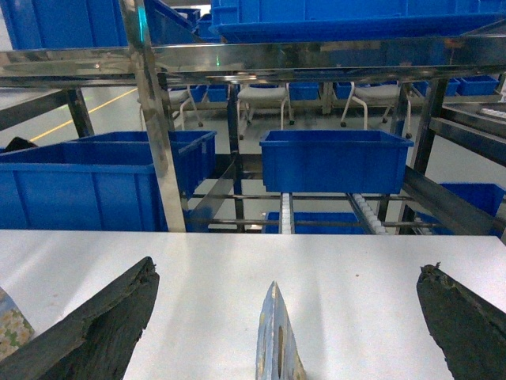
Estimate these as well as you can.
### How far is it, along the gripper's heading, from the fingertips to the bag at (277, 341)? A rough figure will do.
~10 centimeters.

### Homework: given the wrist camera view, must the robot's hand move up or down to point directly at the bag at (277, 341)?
Down.

